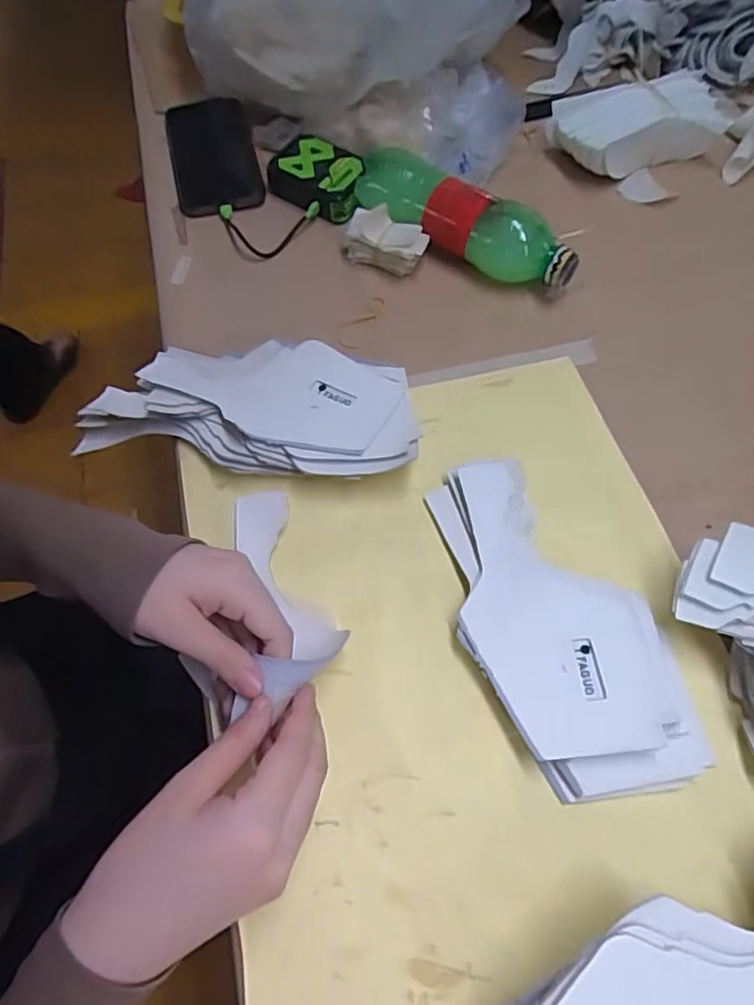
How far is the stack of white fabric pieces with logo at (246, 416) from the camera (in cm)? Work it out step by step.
Edge pixels: (80, 410), (416, 421)
Real size ≈ 25.4 cm
Apparent size = sqrt((416 - 80)^2 + (421 - 410)^2) = 336 px
Focal length ≈ 600 px
Distance from the camera = focal length * real size / apparent size = 600 * 25.4 / 336 = 45.4 cm
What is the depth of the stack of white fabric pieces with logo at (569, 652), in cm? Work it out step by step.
Edge pixels: (457, 468), (662, 791)
Real size ≈ 23.7 cm
Apparent size = sqrt((662 - 457)^2 + (791 - 468)^2) = 383 px
Distance from the camera = focal length * real size / apparent size = 600 * 23.7 / 383 = 37.1 cm
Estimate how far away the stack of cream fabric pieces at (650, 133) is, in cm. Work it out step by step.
Edge pixels: (552, 147), (721, 103)
Real size ≈ 17.1 cm
Apparent size = sqrt((721 - 552)^2 + (147 - 103)^2) = 175 px
Distance from the camera = focal length * real size / apparent size = 600 * 17.1 / 175 = 58.6 cm
